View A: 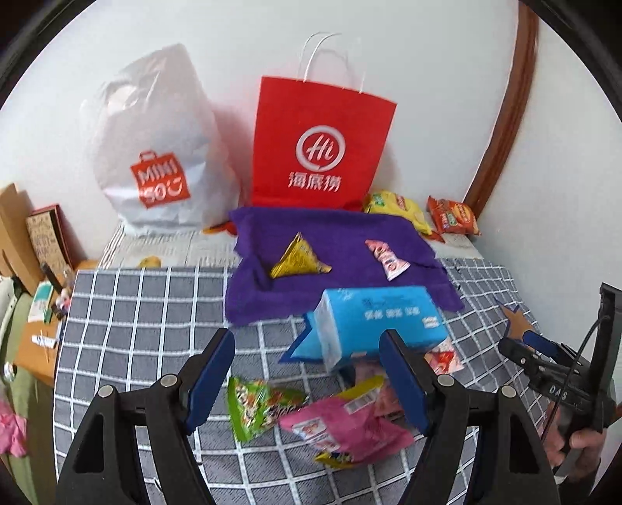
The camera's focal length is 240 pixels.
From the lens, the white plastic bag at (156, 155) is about 27 cm away.
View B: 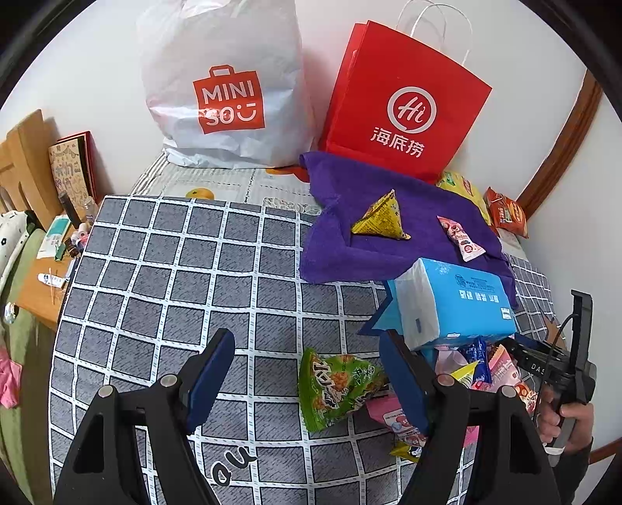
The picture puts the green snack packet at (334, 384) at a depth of 16 cm.
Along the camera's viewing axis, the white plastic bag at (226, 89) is 23 cm out.
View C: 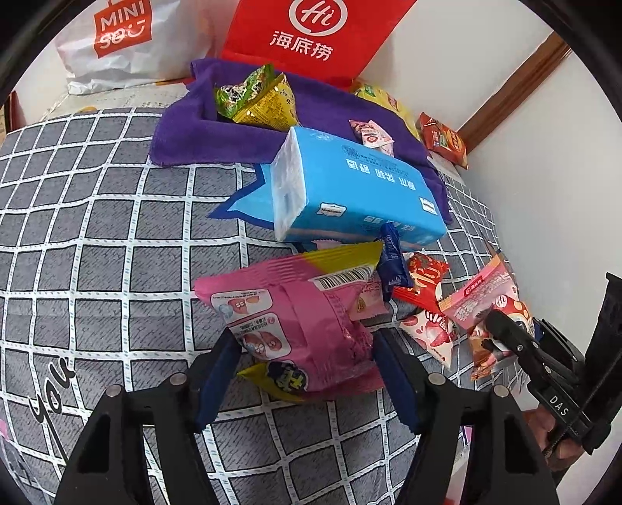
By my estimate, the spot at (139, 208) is 14 cm from the camera.
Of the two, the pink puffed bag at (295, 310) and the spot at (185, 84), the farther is the spot at (185, 84).
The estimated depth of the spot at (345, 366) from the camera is 11 cm.
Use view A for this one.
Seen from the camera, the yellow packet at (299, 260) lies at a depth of 34 cm.
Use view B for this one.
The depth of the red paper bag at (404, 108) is 29 cm.
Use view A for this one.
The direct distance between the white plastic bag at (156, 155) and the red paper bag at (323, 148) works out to 27 cm.
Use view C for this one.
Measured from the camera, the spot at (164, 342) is 12 cm away.
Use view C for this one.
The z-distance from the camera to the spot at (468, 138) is 54 cm.
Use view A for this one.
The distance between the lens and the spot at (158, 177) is 30 cm.
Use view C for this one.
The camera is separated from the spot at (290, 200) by 16 cm.
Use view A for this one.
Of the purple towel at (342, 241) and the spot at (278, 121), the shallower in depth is the spot at (278, 121).
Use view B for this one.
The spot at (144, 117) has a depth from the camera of 34 cm.
